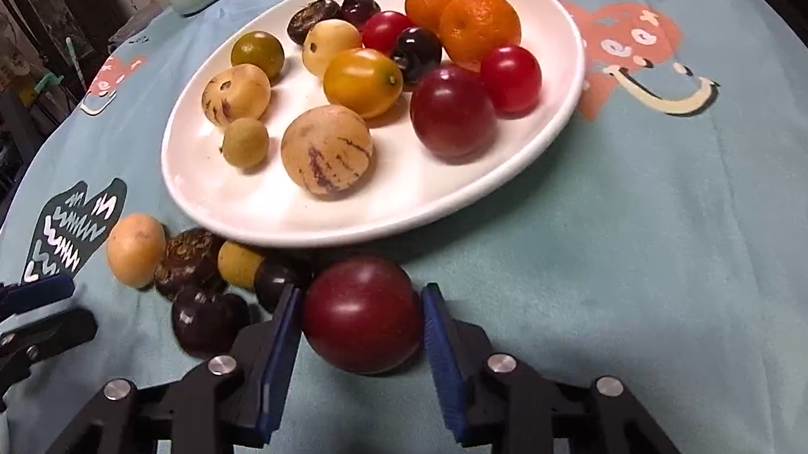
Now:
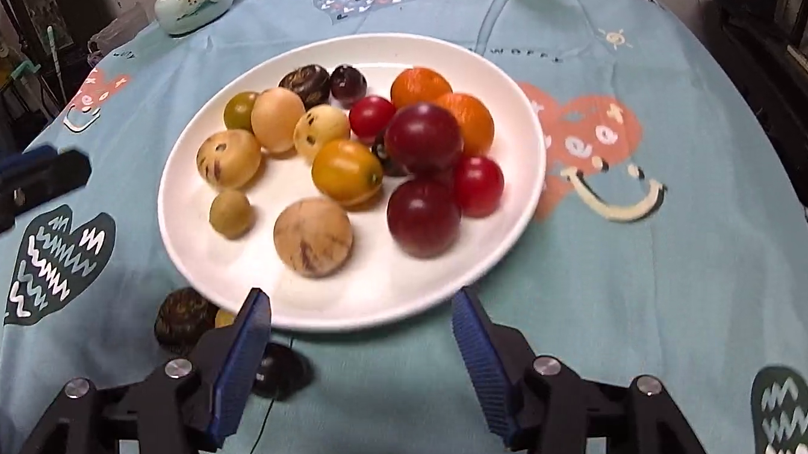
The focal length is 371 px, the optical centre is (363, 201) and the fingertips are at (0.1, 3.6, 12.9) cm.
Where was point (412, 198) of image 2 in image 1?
[436, 86]
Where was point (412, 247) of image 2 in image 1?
[444, 148]
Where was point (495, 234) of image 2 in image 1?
[538, 126]
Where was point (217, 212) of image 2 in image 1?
[228, 148]
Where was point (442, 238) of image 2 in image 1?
[477, 136]
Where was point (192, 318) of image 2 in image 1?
[194, 258]
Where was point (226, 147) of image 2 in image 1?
[231, 84]
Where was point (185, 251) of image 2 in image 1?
[193, 193]
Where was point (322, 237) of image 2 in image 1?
[334, 141]
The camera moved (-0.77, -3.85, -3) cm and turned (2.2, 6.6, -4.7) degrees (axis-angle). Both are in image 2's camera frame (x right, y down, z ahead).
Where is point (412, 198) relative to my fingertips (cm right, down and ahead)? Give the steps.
In image 1: (436, 86)
Lens distortion: small
Corrected for the turn = (436, 86) rotated by (-2.2, -6.6, 4.7) degrees = (400, 108)
Shift in y = 108 - 198 = -90 px
Pixels from centre = 108 - 201 = -93 px
Depth = (focal length * move down - pixels from centre * move ahead) / shift = (371 * (-3.85) - (-93) * (-3)) / (-90) = (-1428.35 - 279) / (-90) = -1707.35 / (-90) = 19.0 cm
Right of the camera = (x - centre x) * depth / focal length = (412 - 363) * 19.0 / 371 = 2.5 cm
Down from the camera = (y - centre y) * depth / focal length = (198 - 201) * 19.0 / 371 = -0.2 cm
Offset = (right, down, depth) - fingertips = (2.5, -0.2, 19.0) - (0.1, 3.6, 12.9) = (2.4, -3.8, 6.1) cm
Between the fingers? no
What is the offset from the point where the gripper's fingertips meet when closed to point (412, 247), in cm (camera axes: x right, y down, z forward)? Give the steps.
In image 1: (444, 148)
Lens distortion: small
Corrected for the turn = (444, 148) rotated by (-2.2, -6.6, 4.7) degrees = (403, 168)
Shift in y = 168 - 247 = -79 px
Pixels from centre = 168 - 201 = -33 px
Depth = (focal length * move down - pixels from centre * move ahead) / shift = (371 * (-3.85) - (-33) * (-3)) / (-79) = (-1428.35 - 99) / (-79) = -1527.35 / (-79) = 19.3 cm
Right of the camera = (x - centre x) * depth / focal length = (412 - 363) * 19.3 / 371 = 2.5 cm
Down from the camera = (y - centre y) * depth / focal length = (247 - 201) * 19.3 / 371 = 2.4 cm
Offset = (right, down, depth) - fingertips = (2.5, 2.4, 19.3) - (0.1, 3.6, 12.9) = (2.4, -1.2, 6.4) cm
Between the fingers? no
